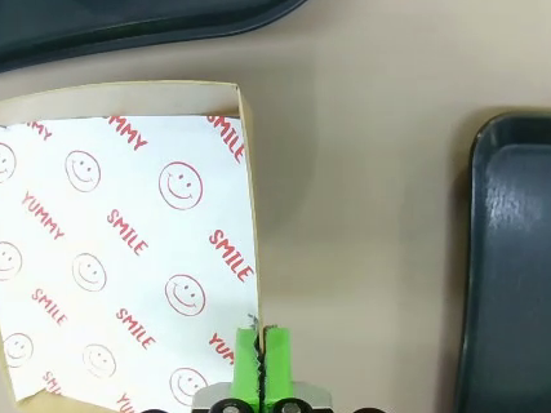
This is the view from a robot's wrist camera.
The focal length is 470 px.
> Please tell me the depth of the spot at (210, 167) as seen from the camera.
6.0 in
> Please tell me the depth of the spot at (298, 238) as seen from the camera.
12.0 in
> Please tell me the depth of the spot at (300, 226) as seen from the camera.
11.9 in
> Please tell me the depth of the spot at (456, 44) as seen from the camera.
10.8 in
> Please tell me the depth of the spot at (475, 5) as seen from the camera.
10.6 in
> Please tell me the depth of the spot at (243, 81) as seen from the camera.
11.6 in
